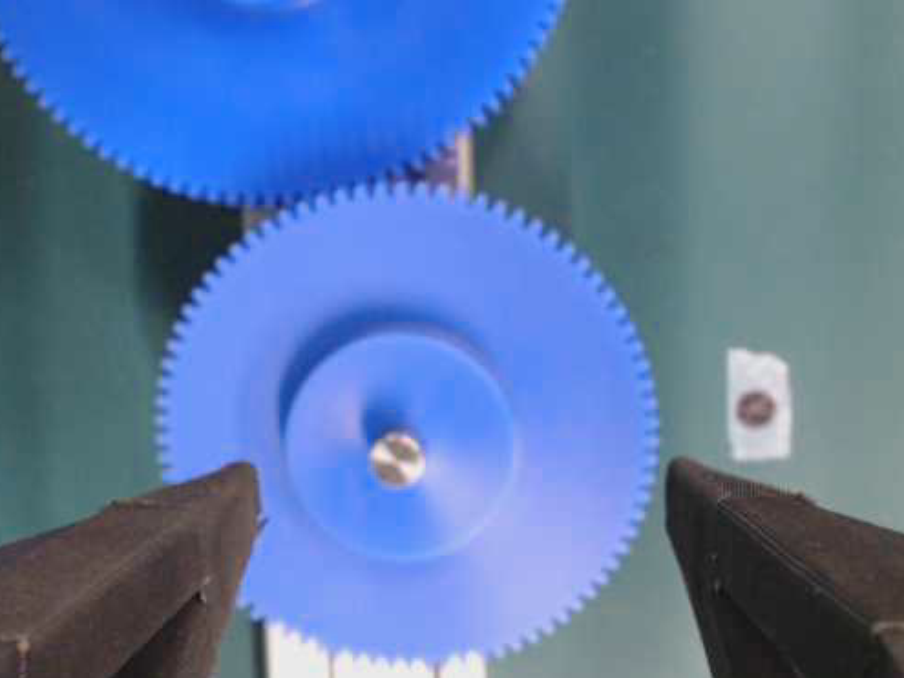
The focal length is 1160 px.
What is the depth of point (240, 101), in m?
0.297
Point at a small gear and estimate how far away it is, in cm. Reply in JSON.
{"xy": [426, 373], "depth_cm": 27.5}
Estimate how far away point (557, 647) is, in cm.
35.6
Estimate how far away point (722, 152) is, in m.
0.334
